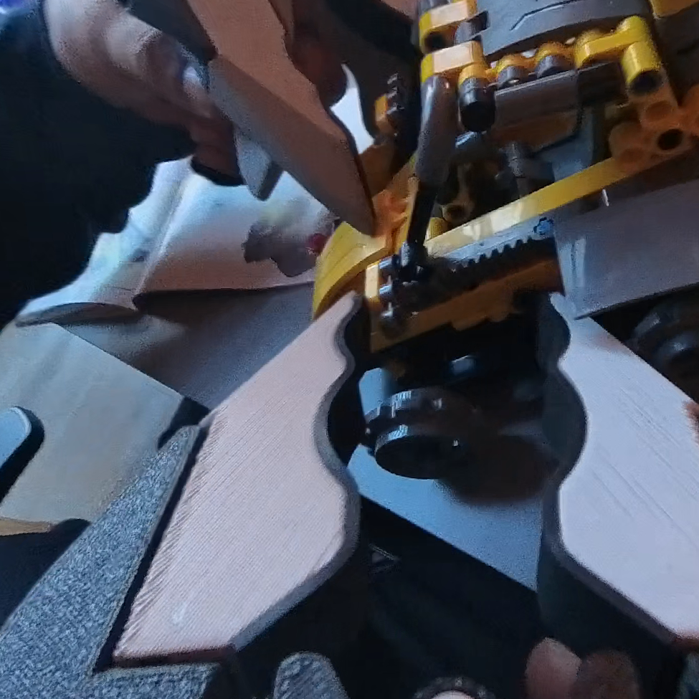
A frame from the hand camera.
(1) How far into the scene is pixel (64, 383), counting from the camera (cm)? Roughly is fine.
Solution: 225 cm, roughly.
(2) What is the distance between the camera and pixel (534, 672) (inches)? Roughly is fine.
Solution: It's roughly 5 in from the lens.
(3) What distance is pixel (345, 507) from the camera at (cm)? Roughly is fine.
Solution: Approximately 8 cm.
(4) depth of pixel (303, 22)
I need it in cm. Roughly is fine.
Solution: Looks like 23 cm.
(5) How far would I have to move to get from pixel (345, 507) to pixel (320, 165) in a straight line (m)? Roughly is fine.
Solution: 0.12 m or so.
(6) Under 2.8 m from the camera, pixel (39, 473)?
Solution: yes
